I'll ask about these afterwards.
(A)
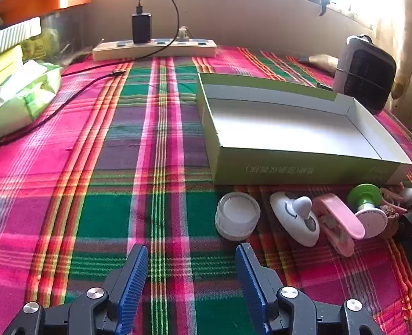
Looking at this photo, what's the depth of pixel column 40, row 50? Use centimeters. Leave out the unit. 37
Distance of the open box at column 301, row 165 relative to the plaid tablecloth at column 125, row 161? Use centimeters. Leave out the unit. 14
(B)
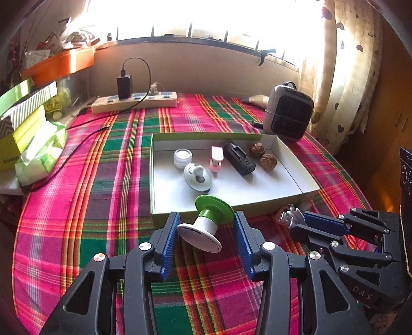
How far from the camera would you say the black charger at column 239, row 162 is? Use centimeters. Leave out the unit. 24
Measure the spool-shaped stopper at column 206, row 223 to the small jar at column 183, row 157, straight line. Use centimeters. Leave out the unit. 14
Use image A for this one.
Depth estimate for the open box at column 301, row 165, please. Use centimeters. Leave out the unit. 16
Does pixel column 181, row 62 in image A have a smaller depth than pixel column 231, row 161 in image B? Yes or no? No.
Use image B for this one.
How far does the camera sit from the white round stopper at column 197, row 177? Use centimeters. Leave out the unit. 20
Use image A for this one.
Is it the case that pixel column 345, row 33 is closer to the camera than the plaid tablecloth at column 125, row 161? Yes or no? No.
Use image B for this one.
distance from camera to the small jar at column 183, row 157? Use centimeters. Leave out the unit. 23
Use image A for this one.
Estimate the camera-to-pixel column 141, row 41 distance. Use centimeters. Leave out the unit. 41
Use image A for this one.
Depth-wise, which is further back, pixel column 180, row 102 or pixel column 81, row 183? pixel column 180, row 102
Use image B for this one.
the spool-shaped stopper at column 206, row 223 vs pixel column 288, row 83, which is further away pixel column 288, row 83
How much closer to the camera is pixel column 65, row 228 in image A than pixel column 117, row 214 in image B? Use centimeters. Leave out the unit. 4
